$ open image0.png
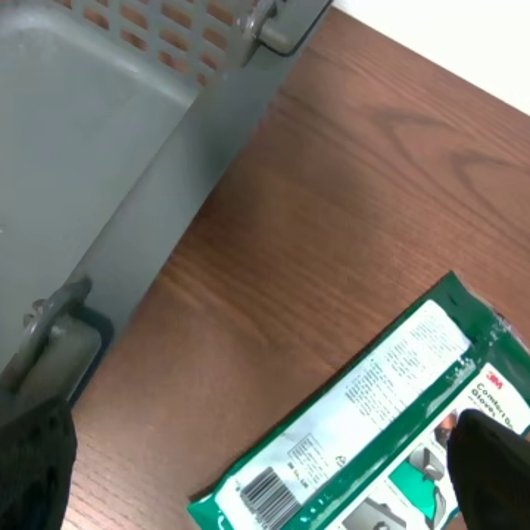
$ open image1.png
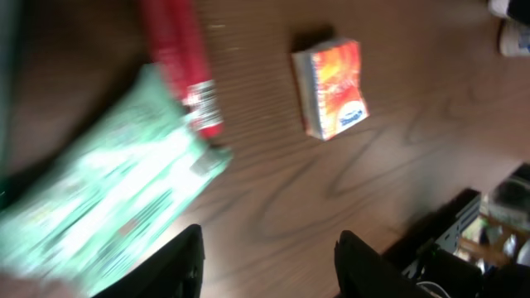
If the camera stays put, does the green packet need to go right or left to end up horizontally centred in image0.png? left
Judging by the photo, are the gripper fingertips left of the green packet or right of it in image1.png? right
